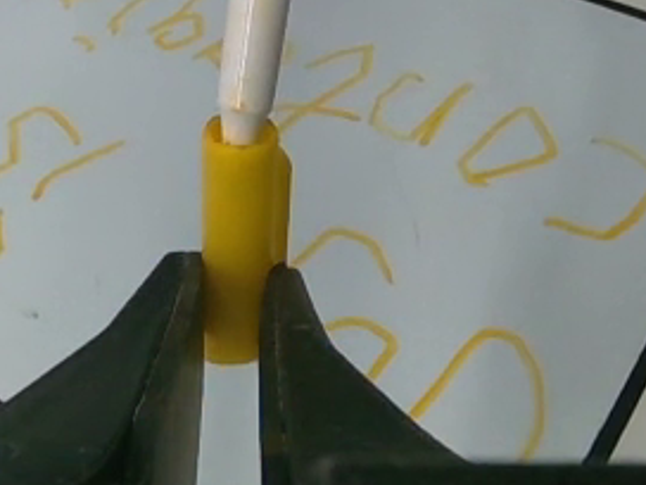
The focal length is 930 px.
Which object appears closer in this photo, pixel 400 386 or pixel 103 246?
pixel 400 386

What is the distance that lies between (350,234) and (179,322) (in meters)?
0.23

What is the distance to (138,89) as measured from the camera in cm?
39.0

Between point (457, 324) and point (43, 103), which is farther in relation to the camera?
point (43, 103)

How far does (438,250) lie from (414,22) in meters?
0.13

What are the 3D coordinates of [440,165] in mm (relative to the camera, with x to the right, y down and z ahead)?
(45, -30, 358)

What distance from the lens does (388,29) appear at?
40.9cm

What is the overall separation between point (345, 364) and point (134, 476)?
0.04 meters

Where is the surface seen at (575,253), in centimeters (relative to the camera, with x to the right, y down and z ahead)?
(8.8, 0.3, 33.1)

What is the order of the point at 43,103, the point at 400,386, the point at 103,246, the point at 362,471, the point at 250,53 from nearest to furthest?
the point at 362,471 → the point at 250,53 → the point at 400,386 → the point at 103,246 → the point at 43,103

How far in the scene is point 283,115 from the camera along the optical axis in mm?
377

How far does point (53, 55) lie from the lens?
0.41 metres

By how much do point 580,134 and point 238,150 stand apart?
26.0cm

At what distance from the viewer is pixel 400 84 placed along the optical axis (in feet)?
1.27

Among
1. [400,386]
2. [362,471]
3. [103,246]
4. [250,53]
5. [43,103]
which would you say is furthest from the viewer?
[43,103]

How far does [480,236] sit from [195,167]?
0.11 meters

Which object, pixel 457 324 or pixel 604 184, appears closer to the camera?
pixel 457 324

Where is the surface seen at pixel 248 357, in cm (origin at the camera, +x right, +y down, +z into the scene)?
(-1.2, 1.8, 15.1)

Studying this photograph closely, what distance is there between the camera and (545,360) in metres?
0.30

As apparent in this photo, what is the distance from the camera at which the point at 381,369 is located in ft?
1.00

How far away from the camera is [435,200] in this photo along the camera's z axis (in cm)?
34.7

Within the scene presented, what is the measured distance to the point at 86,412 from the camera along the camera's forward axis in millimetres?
86
